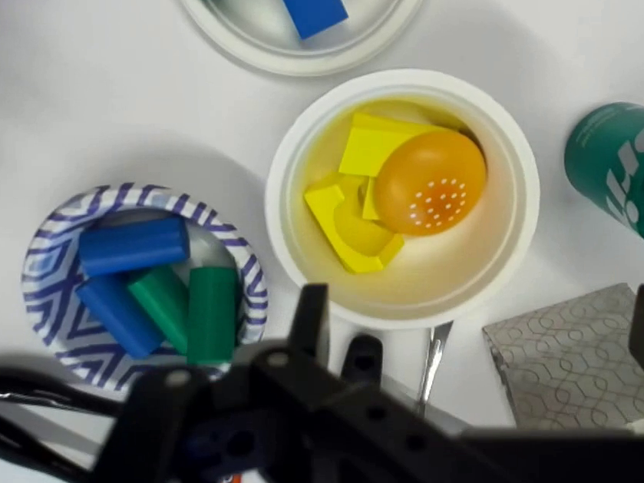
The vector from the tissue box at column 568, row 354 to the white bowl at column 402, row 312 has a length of 4.3 inches.
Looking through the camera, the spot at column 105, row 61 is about 13.7 inches away.
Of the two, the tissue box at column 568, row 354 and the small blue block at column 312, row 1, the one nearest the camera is the small blue block.
